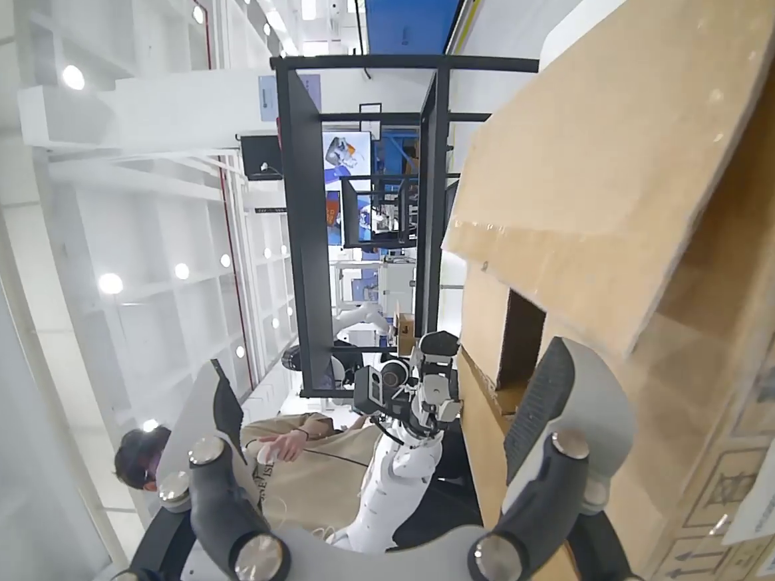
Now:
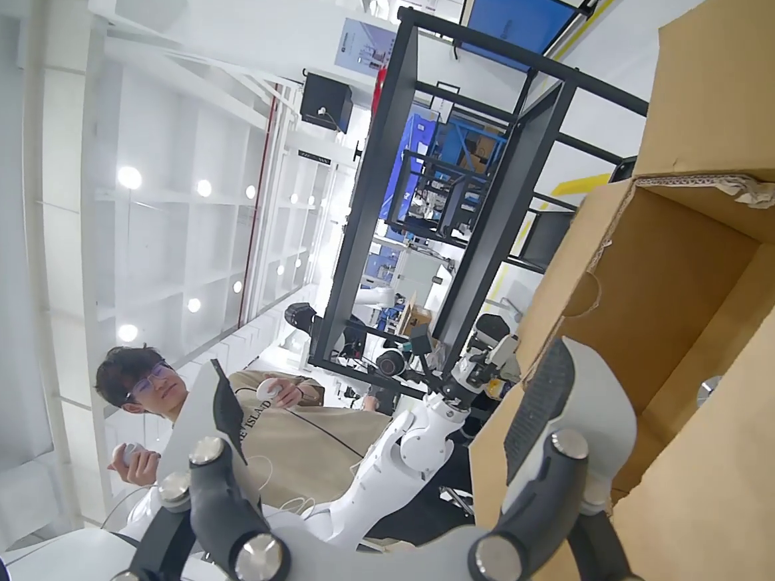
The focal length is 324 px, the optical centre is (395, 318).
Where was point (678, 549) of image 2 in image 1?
hidden
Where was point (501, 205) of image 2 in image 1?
[429, 198]
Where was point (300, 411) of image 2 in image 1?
[311, 447]
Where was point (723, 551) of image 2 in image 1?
hidden
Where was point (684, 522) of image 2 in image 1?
hidden
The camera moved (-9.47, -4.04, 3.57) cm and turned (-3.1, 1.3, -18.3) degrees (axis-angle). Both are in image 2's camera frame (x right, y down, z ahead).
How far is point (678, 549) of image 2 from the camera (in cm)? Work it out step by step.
Same point in image 1: hidden, so can't triangulate
Depth ~ 15.3 cm
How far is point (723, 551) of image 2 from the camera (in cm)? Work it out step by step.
Same point in image 1: hidden, so can't triangulate
Depth ~ 13.1 cm
